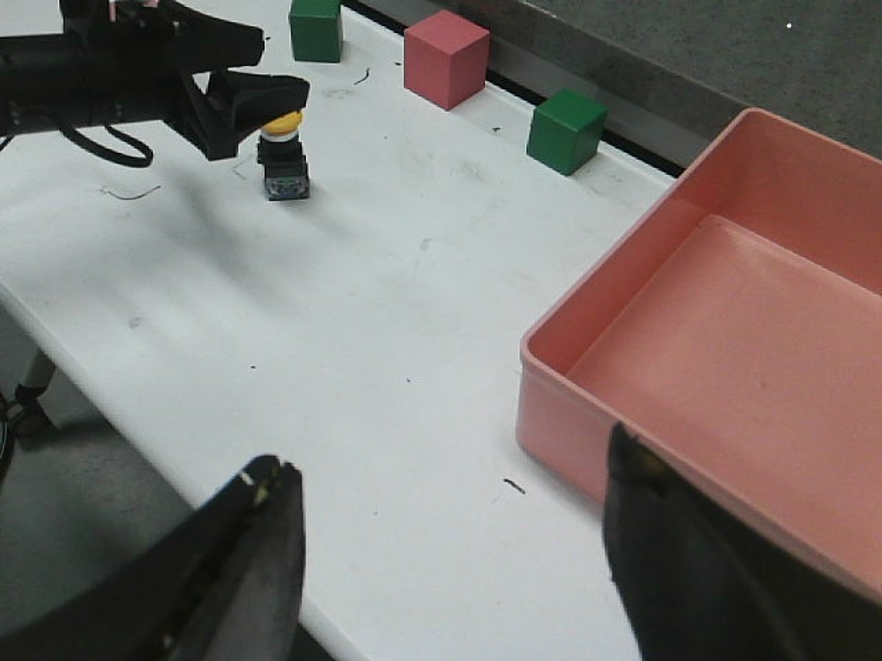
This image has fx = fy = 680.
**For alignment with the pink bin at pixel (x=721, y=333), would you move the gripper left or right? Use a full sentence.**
The lateral correction needed for the pink bin at pixel (x=721, y=333) is to the right.

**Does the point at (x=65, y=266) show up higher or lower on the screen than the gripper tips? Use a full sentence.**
In the camera image, the point at (x=65, y=266) appears higher than the gripper tips.

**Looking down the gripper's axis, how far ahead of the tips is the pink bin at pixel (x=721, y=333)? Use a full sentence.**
Along where the gripper points, the separation between its tips and the pink bin at pixel (x=721, y=333) is 0.371 meters.

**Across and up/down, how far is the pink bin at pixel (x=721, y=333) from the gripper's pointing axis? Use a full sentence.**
To line the gripper up with the pink bin at pixel (x=721, y=333) in its own frame, it should move 0.205 meters right and 0.119 meters down.

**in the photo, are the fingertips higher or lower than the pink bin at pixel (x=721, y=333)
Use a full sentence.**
The fingertips are lower in the photo.

